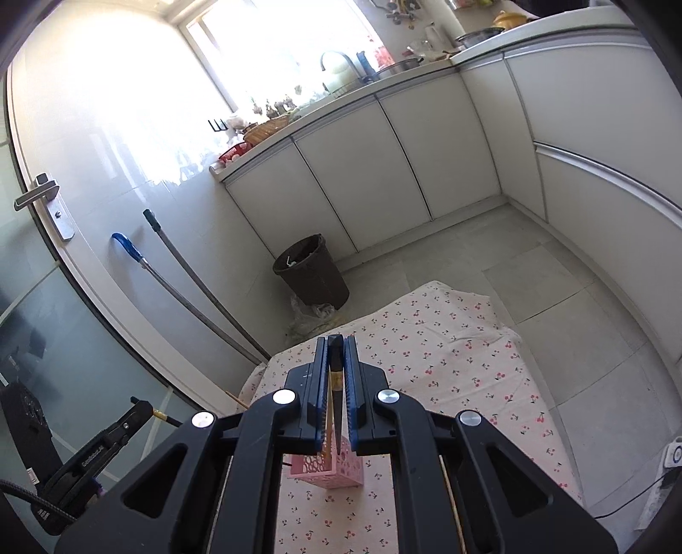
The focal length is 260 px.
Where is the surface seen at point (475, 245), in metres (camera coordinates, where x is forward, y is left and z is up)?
(1.023, -0.606, 0.158)

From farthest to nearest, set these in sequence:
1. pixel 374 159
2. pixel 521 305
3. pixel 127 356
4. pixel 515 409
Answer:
pixel 374 159
pixel 521 305
pixel 127 356
pixel 515 409

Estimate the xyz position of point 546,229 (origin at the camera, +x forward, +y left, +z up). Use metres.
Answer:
(0.814, -0.866, 0.215)

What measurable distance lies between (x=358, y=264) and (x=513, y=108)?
3.373ft

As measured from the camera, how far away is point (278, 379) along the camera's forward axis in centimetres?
60.8

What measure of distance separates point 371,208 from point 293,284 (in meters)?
0.493

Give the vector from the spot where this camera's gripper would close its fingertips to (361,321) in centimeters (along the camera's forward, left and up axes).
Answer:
(49.0, -5.9, -5.8)

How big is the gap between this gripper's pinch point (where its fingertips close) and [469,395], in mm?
337

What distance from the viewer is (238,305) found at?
0.958 metres

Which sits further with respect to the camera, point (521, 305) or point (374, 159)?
point (374, 159)

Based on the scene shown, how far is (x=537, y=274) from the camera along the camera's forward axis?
0.722 metres

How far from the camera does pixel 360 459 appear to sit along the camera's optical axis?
0.348 m

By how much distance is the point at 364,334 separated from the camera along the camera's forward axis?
0.579 meters

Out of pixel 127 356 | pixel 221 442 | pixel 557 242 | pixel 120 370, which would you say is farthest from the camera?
pixel 557 242

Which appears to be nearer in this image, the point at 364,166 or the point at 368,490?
the point at 368,490

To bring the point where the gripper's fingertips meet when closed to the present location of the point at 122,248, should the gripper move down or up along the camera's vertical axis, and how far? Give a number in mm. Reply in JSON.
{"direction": "up", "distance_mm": 128}

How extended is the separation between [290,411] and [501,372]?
1.332ft

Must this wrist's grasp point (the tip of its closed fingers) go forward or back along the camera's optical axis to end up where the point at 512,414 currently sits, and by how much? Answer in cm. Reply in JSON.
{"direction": "forward", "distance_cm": 15.5}

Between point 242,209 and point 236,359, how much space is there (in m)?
0.734

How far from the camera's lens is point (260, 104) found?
1382mm

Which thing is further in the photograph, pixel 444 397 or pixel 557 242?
pixel 557 242

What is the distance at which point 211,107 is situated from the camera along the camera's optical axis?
122.6 cm

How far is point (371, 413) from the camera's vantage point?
0.247 ft

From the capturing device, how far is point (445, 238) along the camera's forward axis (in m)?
1.178

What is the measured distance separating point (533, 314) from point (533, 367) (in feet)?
0.624

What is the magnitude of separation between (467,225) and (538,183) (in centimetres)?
48.4

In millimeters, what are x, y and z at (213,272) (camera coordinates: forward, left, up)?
(894, 452, 35)
